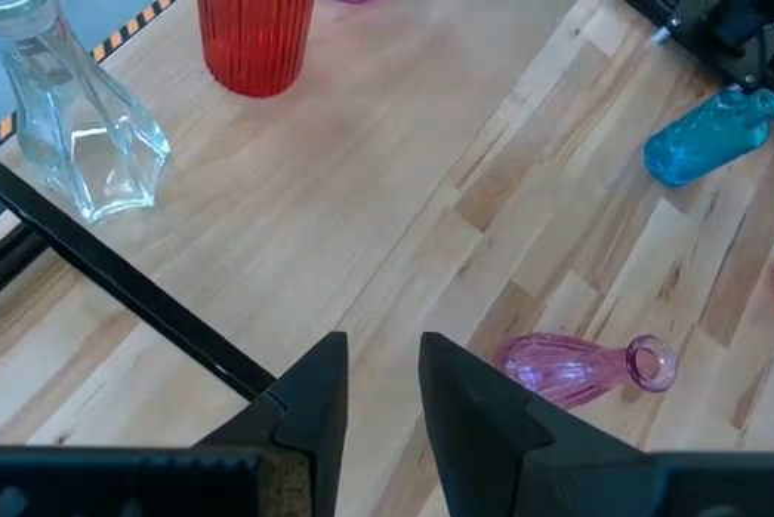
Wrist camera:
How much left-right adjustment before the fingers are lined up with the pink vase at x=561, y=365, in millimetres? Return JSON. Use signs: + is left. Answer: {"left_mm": -150}
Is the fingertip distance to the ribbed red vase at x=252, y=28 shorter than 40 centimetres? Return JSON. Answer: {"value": true}
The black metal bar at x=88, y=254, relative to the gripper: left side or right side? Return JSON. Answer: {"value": "left"}
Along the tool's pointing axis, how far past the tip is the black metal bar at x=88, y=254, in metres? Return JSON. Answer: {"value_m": 0.107}
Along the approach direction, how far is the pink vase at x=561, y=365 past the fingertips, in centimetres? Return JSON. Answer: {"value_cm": 21.5}
